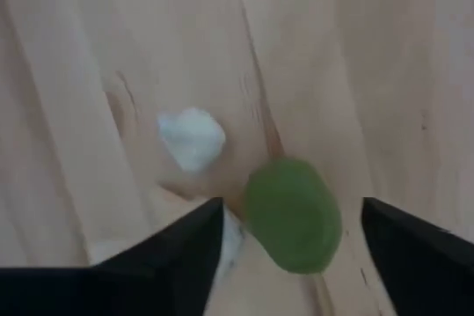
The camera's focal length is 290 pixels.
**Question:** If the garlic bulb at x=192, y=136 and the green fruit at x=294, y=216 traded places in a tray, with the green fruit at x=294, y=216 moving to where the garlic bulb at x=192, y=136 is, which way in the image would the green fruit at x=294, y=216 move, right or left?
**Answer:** left

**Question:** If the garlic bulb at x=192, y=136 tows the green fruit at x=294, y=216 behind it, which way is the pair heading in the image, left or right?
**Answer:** left

